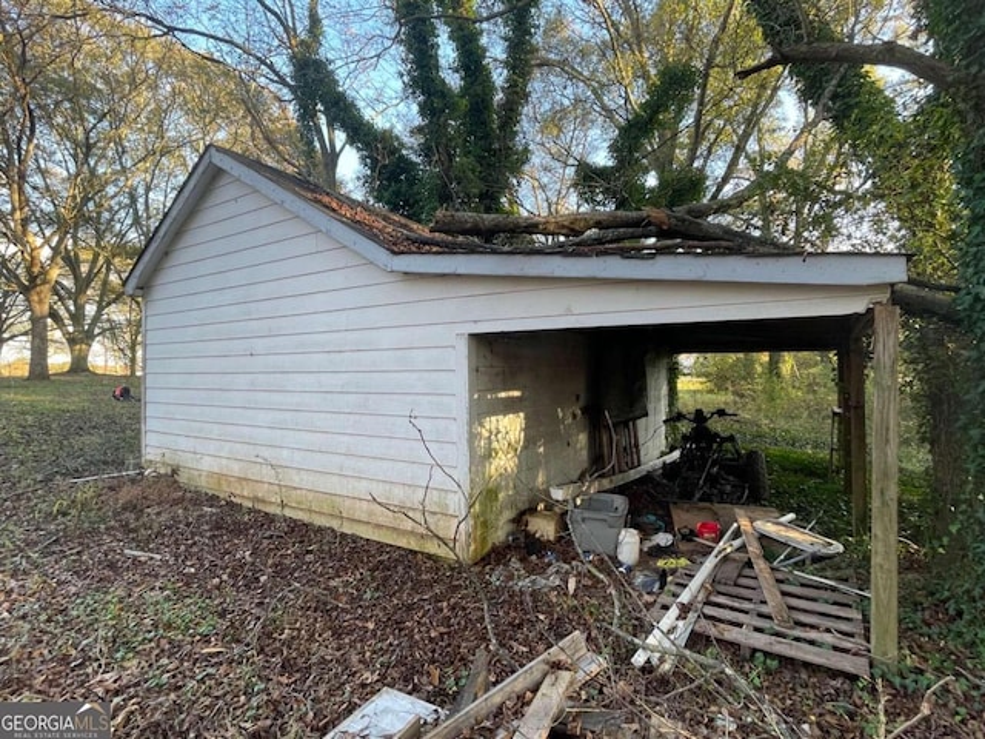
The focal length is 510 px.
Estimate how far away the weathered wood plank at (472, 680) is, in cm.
279.7
